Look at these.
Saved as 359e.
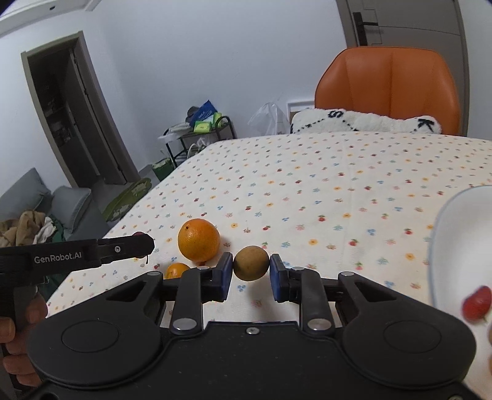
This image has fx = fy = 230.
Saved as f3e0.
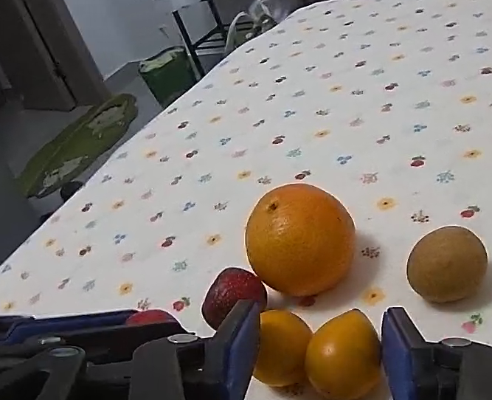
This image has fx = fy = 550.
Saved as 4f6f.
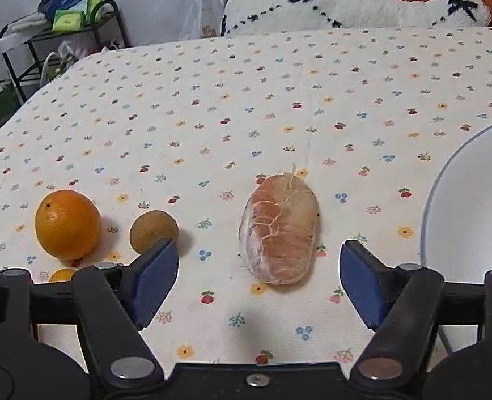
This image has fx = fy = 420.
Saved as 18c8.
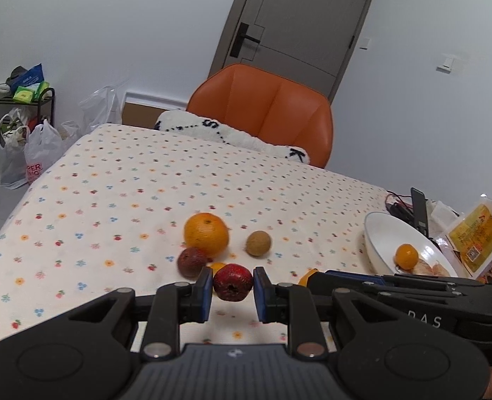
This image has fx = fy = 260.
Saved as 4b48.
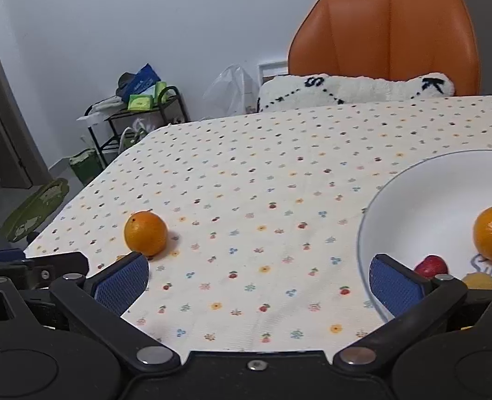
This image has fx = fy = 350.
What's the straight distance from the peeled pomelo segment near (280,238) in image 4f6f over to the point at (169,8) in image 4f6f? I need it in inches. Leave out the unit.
56.2
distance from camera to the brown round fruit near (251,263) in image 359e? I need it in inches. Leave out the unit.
5.2
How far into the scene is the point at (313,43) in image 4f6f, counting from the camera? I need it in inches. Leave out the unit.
15.7
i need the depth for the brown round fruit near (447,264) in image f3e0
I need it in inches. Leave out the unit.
6.6
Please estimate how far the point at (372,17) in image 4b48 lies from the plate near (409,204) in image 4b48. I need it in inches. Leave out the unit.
25.3
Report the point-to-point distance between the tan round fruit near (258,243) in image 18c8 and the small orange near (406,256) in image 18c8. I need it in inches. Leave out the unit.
8.9
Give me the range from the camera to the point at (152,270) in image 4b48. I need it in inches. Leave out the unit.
11.6
